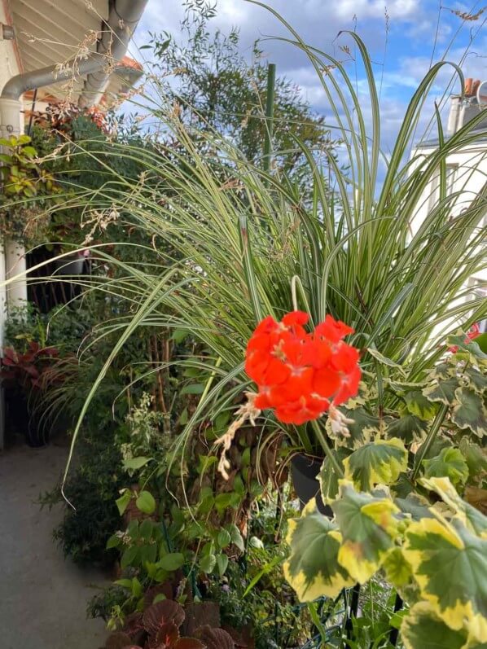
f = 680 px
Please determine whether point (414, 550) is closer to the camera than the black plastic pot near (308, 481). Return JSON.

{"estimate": true}

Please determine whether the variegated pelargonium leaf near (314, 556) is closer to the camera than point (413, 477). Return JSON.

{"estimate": true}

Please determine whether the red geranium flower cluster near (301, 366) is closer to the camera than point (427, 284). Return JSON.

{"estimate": true}

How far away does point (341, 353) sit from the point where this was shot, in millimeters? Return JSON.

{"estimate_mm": 516}

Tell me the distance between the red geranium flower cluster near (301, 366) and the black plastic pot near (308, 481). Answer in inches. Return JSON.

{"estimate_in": 17.5}

